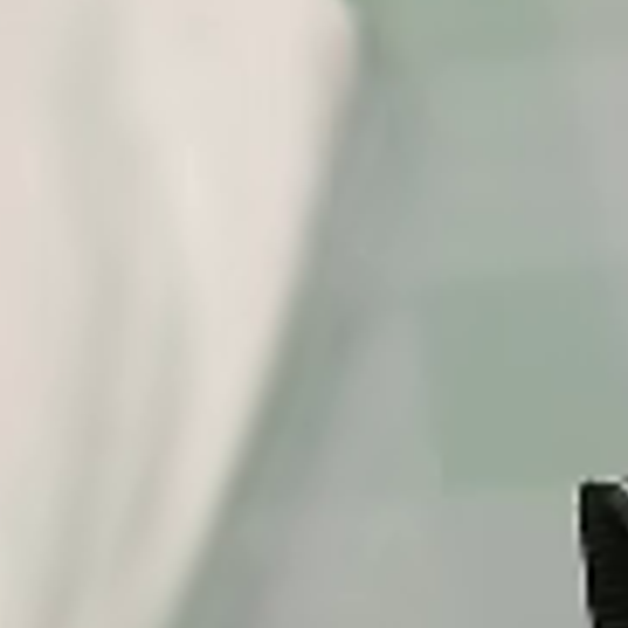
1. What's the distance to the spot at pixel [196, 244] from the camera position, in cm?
It's 31.9 cm away.
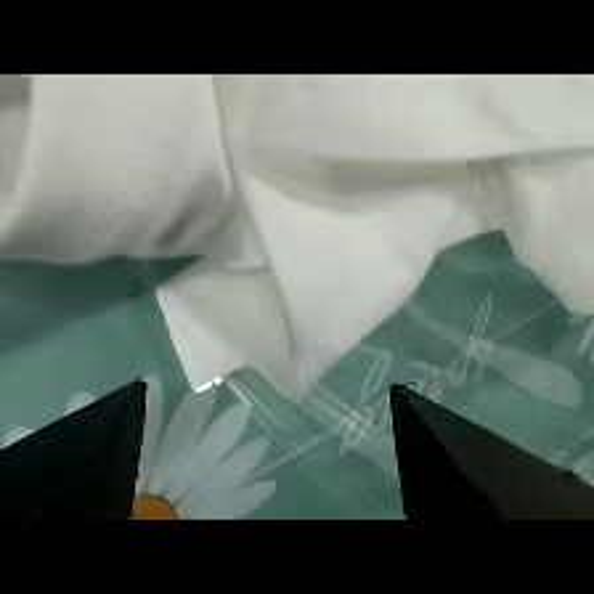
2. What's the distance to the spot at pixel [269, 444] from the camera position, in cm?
It's 23.9 cm away.
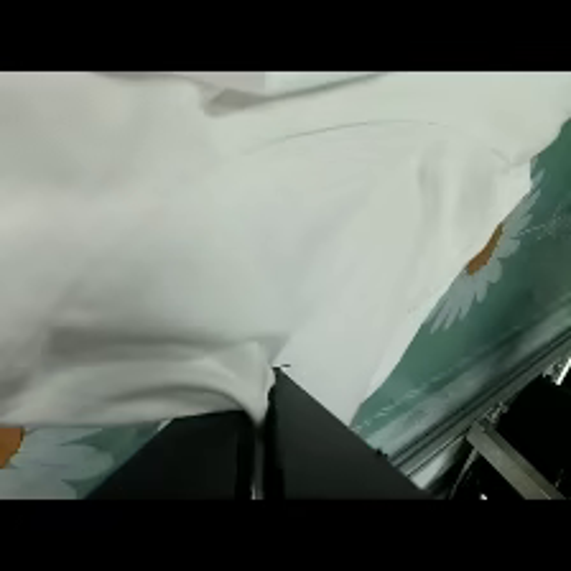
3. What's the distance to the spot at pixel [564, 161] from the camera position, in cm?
It's 40.8 cm away.
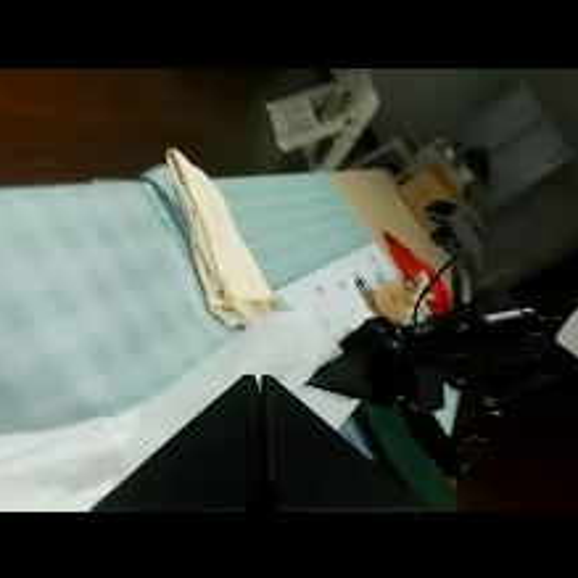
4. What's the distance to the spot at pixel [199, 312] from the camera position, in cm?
It's 98.6 cm away.
